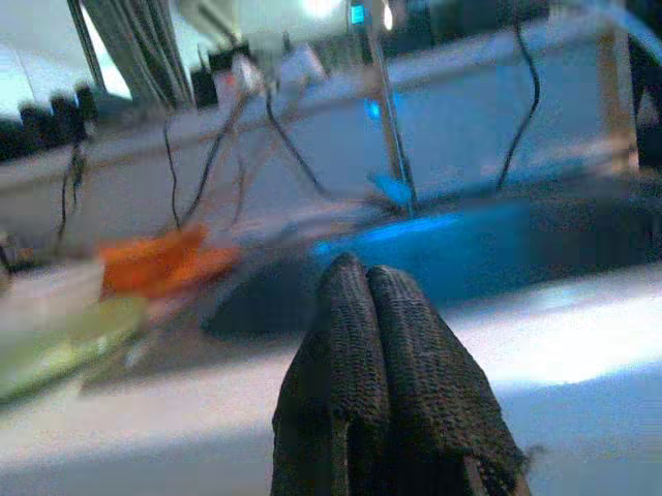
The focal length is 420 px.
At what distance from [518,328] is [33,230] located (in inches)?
33.00

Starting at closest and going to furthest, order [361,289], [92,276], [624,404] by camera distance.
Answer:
[361,289] → [624,404] → [92,276]

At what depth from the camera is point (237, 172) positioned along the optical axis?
0.671 meters

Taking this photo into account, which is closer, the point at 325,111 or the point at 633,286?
the point at 633,286

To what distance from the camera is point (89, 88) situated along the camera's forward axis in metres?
0.763

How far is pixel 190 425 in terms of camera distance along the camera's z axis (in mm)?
204

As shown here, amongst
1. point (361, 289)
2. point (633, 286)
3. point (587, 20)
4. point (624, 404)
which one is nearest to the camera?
point (361, 289)

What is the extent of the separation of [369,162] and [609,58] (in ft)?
1.178

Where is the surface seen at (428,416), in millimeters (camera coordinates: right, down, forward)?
(13, 23, 58)

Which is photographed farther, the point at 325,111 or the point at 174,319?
the point at 325,111

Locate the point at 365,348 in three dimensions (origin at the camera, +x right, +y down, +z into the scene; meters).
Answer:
(0.005, 0.016, 0.066)

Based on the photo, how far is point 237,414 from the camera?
0.666 feet

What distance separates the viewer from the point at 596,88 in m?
0.596

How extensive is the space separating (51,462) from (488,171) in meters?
0.614

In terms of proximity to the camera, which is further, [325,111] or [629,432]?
[325,111]

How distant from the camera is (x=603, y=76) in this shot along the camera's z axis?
23.23 inches

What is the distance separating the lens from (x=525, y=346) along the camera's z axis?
200 mm

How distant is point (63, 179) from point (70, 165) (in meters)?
0.030

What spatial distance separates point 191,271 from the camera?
21.00 inches

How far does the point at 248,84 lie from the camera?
2.083 feet

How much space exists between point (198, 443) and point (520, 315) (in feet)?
0.584

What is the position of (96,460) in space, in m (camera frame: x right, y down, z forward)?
(-0.119, 0.106, 0.208)

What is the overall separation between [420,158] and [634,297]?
456 millimetres
